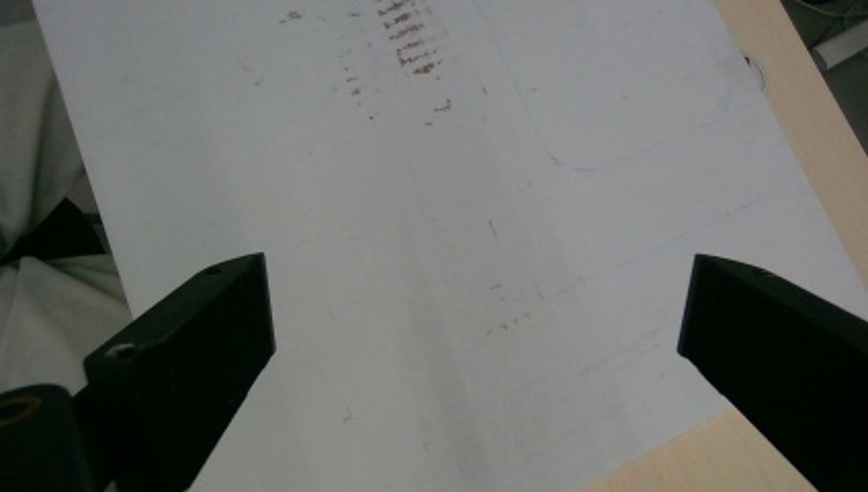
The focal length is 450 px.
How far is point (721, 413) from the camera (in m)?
0.314
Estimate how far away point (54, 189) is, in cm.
44.6
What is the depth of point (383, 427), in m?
0.283
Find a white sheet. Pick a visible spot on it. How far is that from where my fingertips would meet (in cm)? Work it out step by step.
Where the fingertips would meet: pixel (468, 271), depth ≈ 11.2 cm
White sheet: pixel (430, 257), depth ≈ 30.7 cm
Forward = object depth - fingertip depth = 30.7 - 11.2 = 19.5 cm
Right of the fingertips ≈ -1.0 cm
Down from the fingertips ≈ 0.2 cm
Straight-line distance = √(forward² + right² + down²) = √(19.5² + (-1.0)² + 0.2²) = 19.5 cm
